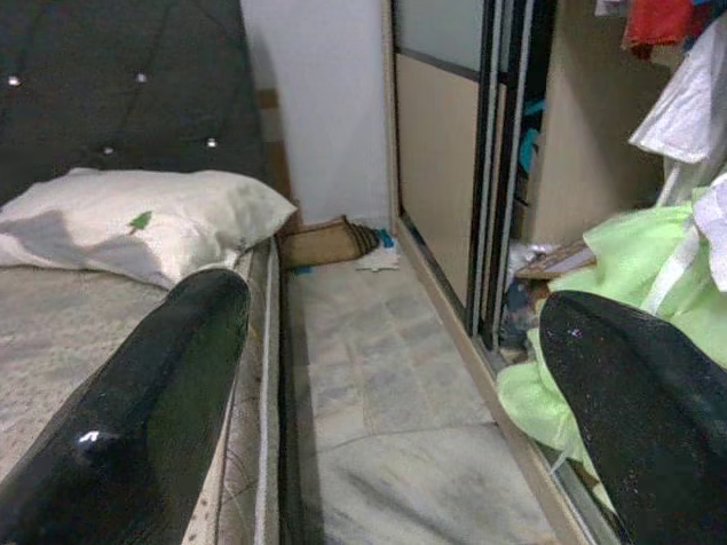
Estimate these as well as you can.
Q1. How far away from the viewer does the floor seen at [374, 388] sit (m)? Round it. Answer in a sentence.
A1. The floor seen at [374, 388] lies at roughly 1.19 m from the camera.

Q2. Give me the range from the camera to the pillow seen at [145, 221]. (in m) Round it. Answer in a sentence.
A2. The range from the camera to the pillow seen at [145, 221] is 0.89 m.

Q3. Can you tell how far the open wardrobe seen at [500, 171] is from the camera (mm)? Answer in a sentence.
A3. Seen from the camera, the open wardrobe seen at [500, 171] lies at a depth of 968 mm.

